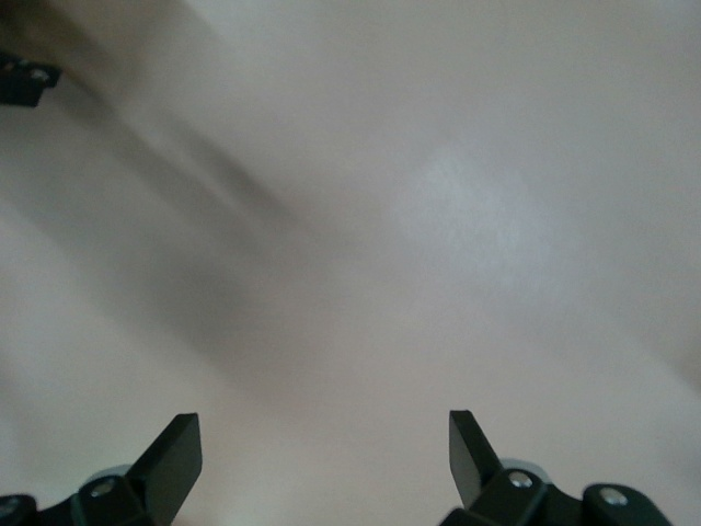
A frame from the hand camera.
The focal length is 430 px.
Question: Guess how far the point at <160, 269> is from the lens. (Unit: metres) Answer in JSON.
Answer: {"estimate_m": 0.55}

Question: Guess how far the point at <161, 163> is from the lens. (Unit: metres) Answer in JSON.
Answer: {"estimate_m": 0.53}

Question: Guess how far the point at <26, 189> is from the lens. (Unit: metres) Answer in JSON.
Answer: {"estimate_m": 0.55}

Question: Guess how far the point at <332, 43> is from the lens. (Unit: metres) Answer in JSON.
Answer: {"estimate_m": 0.48}

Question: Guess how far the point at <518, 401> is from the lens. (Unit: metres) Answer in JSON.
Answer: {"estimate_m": 0.54}

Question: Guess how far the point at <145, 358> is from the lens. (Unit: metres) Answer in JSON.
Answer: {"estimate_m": 0.58}

